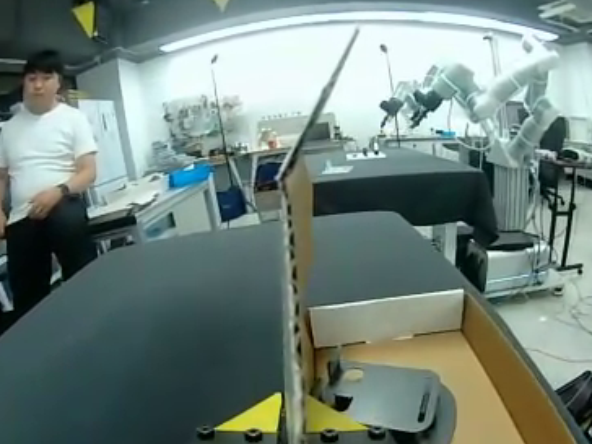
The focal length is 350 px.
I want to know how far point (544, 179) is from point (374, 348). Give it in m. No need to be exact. 2.65
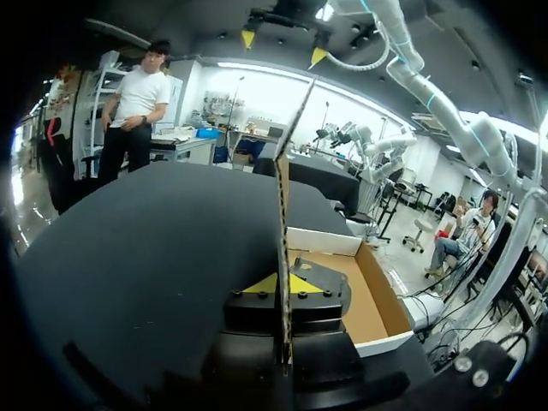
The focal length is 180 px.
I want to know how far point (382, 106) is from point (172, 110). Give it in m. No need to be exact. 5.08
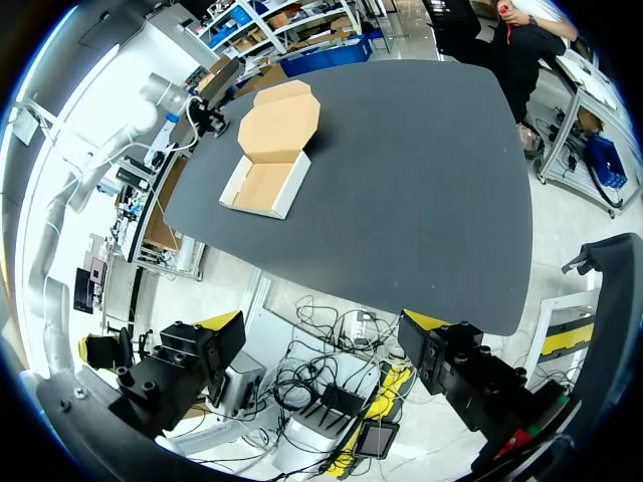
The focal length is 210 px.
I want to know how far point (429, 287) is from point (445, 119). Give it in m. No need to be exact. 0.33
